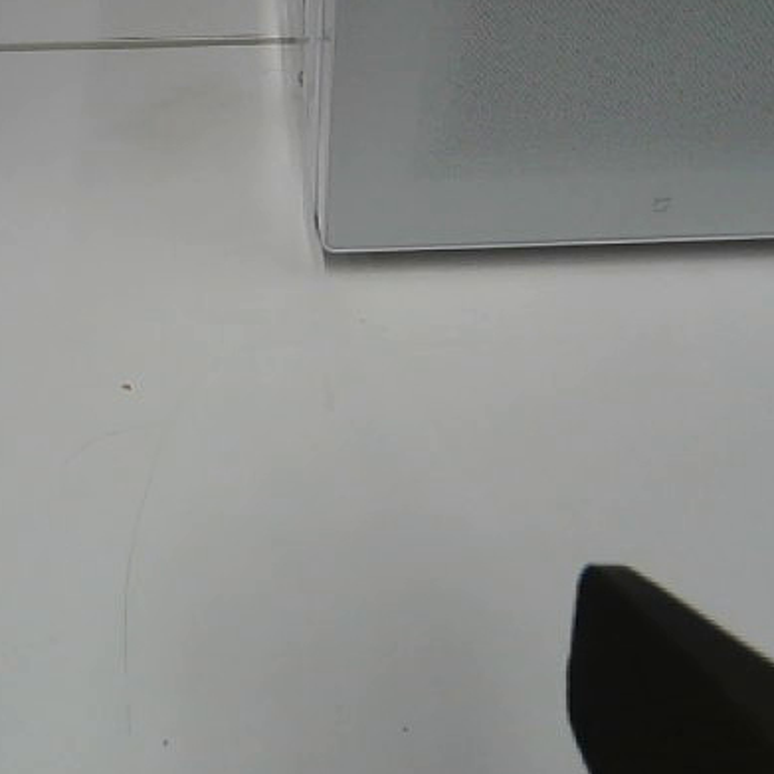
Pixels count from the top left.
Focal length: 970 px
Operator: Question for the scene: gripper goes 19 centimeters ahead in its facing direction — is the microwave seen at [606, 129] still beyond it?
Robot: Yes.
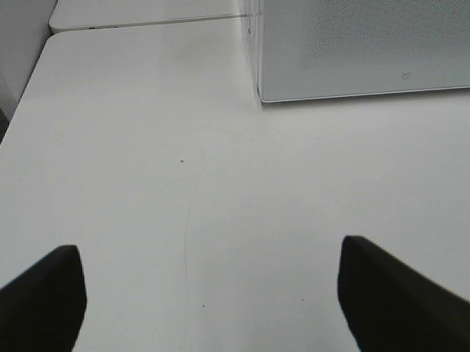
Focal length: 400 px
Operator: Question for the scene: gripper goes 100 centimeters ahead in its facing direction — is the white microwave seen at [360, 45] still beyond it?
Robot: No.
